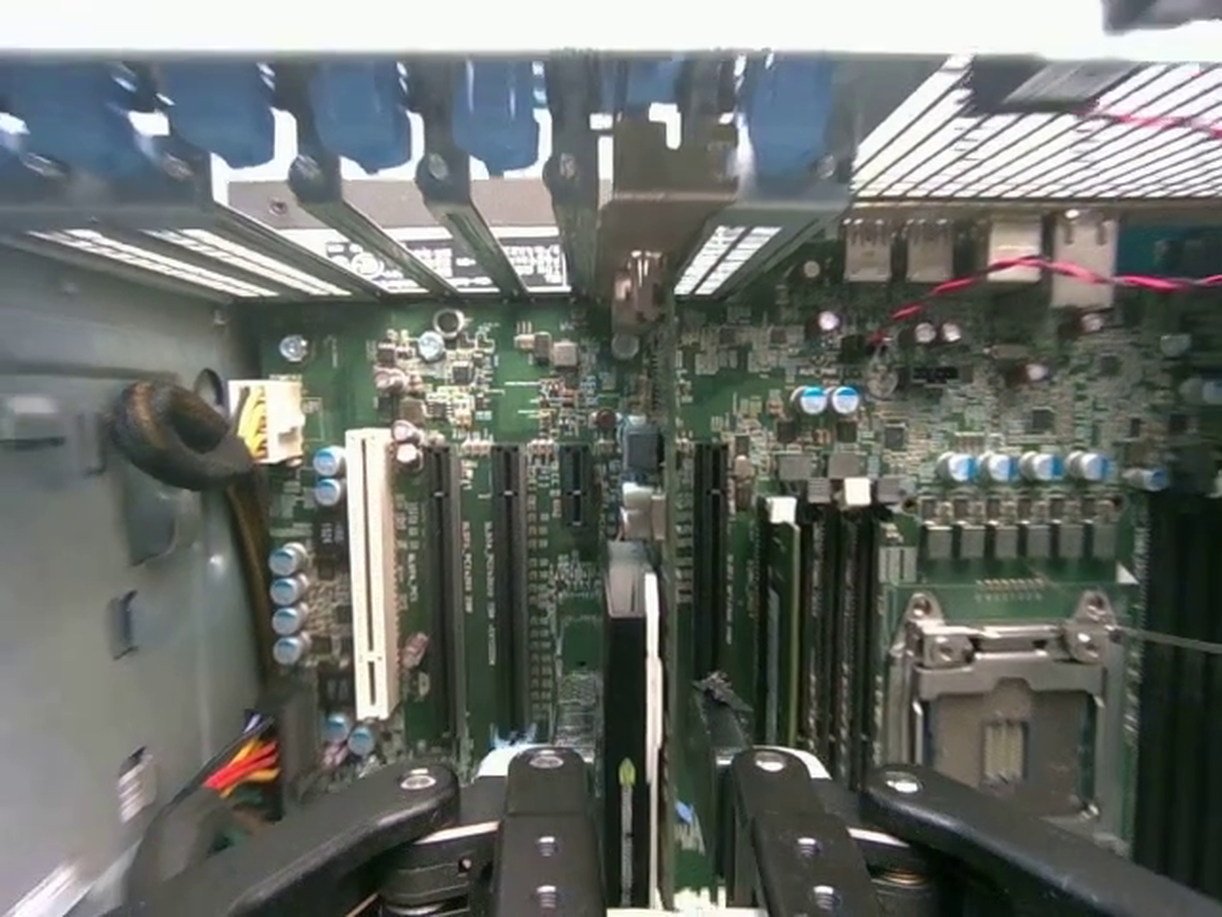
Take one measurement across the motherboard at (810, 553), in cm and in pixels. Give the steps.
Real size: about 27.0 cm
Endpoints: (276, 603), (1145, 523)
Apparent size = sqrt((1145 - 276)^2 + (603 - 523)^2) = 873 px
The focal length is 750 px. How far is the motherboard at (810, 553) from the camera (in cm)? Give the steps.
Depth = focal length * real size / apparent size = 750 * 27.0 / 873 = 23.2 cm
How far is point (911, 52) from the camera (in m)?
0.078
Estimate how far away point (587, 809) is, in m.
0.094
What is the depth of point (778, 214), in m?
0.124
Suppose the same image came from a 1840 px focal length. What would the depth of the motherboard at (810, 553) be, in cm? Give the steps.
Depth = focal length * real size / apparent size = 1840 * 27.0 / 873 = 56.9 cm
